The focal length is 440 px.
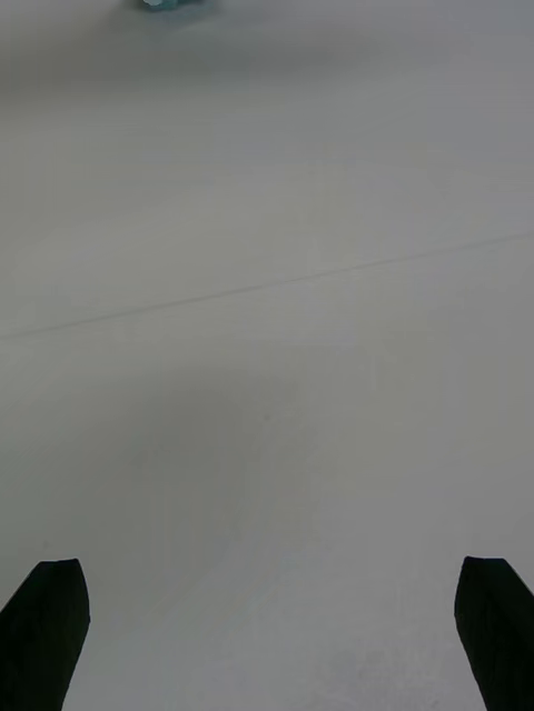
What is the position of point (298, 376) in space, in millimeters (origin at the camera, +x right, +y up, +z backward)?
(30, -15, -355)

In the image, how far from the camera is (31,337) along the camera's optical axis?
0.38m

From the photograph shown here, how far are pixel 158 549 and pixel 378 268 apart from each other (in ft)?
0.95

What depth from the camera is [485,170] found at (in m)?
0.40

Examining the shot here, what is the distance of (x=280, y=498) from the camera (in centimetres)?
32.8

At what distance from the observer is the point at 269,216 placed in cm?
40.4

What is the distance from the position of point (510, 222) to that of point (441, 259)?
73 mm

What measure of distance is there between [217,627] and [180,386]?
179 millimetres

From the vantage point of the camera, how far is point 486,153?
409mm

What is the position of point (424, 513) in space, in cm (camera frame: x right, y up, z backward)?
(11.9, -11.5, -31.7)

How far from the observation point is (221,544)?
32.0cm

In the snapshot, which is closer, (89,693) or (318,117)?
(89,693)

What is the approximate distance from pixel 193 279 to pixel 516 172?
314 mm

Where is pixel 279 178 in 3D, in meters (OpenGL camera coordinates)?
(0.018, 0.171, -0.416)

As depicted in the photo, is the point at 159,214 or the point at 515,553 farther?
the point at 159,214

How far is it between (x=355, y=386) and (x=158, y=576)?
0.21 metres

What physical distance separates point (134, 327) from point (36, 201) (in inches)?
6.96

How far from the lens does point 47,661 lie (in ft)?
0.27

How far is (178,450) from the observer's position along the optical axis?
0.34 metres

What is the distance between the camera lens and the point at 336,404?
346mm

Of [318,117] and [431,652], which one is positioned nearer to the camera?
[431,652]
